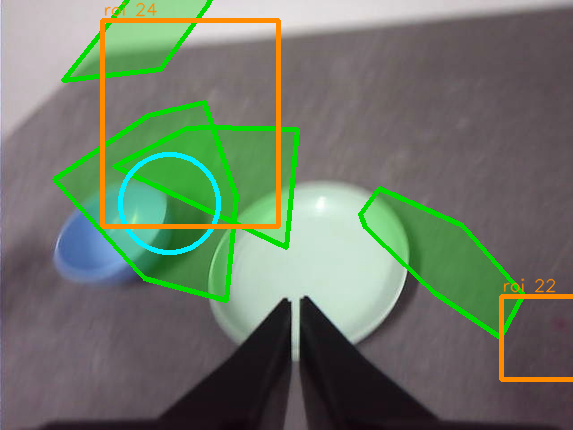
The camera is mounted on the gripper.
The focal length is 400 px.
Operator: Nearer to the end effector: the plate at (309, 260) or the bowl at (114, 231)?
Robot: the plate
